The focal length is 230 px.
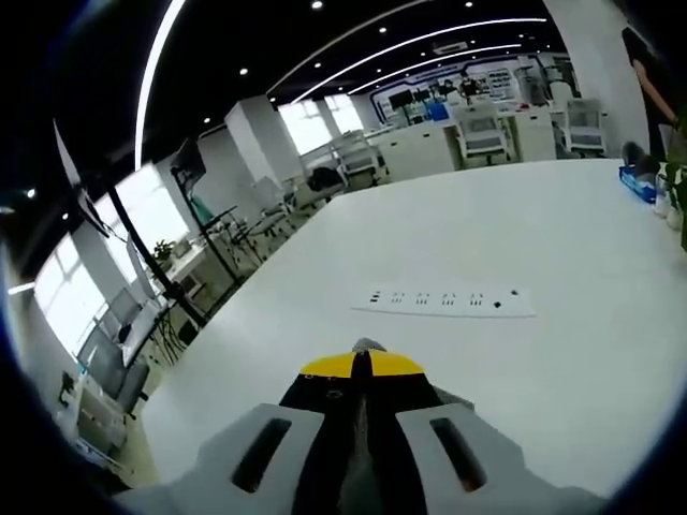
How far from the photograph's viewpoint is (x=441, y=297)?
0.330 metres

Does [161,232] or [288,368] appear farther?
[161,232]

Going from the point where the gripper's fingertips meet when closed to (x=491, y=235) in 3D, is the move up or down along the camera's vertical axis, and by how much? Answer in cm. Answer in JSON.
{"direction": "up", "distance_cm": 8.6}

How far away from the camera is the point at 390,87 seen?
536.6cm

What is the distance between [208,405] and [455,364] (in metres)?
0.441

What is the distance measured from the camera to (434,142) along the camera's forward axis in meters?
2.232

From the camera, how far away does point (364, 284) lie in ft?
1.438

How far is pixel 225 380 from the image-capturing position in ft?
1.125

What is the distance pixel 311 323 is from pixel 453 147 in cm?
256.4

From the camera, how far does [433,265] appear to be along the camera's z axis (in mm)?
402

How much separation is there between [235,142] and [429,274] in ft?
16.148

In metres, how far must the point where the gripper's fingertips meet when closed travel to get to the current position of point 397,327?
0.207

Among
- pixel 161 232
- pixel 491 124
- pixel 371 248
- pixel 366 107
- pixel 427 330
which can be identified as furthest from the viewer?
pixel 366 107

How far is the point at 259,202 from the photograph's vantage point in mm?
3434

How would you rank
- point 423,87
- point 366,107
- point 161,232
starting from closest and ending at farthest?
point 161,232
point 423,87
point 366,107

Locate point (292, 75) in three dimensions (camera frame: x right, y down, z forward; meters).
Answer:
(-1.364, -3.777, 3.695)

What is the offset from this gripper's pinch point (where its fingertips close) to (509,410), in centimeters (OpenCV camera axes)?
(14.8, 11.1, 2.4)

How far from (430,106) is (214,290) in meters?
4.266

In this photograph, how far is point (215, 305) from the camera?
264.5cm

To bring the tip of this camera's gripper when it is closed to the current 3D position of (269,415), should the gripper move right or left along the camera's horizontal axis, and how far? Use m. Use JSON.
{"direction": "left", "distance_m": 0.039}

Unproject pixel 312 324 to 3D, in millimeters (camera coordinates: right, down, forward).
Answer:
(-79, 136, 400)

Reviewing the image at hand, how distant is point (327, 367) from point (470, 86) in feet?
20.909

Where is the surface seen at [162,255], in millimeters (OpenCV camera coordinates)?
(-2576, 67, 2226)

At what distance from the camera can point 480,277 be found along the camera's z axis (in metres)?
0.326

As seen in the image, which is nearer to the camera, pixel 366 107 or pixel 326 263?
pixel 326 263

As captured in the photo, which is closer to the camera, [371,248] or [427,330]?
[427,330]

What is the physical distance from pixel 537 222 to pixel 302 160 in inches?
120.92
